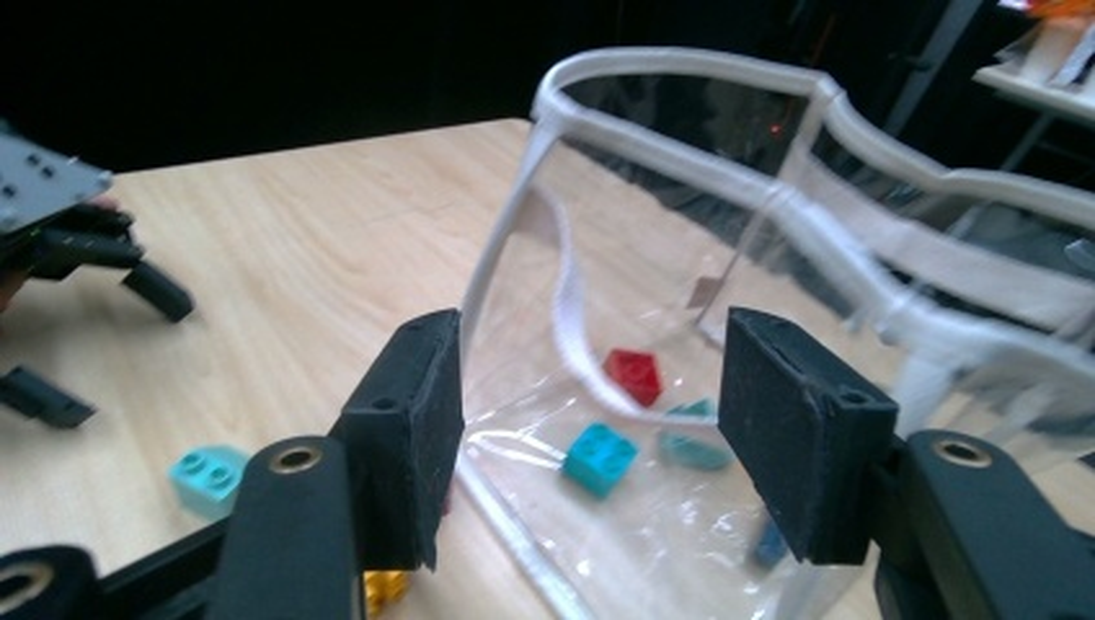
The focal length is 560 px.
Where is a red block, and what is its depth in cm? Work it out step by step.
Position in the image: (628, 365)
Edges: (614, 348), (660, 394)
Apparent span = sqrt((660 - 614)**2 + (394 - 348)**2) = 65 px
Actual span ~ 4.2 cm
Depth = focal length * actual span / apparent span = 560 * 4.2 / 65 = 36.2 cm
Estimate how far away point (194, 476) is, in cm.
25.7
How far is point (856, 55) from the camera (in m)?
1.58
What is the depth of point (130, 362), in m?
0.33
